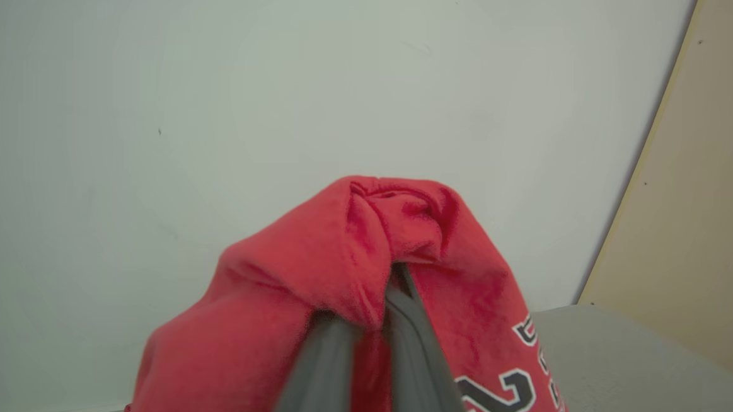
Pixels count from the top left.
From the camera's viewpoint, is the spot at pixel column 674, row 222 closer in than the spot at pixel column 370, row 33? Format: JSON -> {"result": false}
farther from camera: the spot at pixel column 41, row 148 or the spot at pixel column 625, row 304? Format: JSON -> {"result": "spot at pixel column 625, row 304"}
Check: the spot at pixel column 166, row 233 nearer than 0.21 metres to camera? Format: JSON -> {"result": false}
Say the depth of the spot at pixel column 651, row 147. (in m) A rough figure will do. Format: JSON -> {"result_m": 0.83}
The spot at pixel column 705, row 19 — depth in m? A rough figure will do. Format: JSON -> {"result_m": 0.72}
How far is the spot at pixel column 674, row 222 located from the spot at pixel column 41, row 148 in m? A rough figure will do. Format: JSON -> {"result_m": 1.29}
